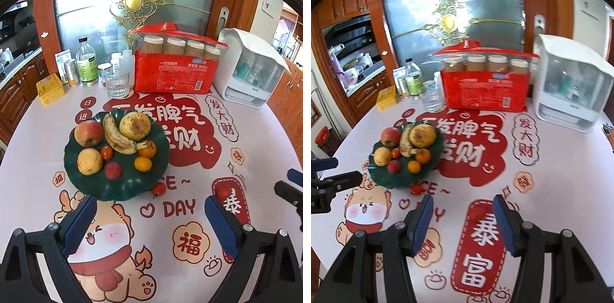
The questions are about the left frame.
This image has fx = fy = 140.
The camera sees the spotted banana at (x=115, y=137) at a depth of 29.9 cm.
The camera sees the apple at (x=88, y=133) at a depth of 28.4 cm.
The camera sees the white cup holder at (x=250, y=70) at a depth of 37.9 cm.
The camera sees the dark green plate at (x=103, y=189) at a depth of 26.7 cm.
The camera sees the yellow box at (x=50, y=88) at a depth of 39.8 cm.
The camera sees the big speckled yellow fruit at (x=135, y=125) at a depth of 30.4 cm.
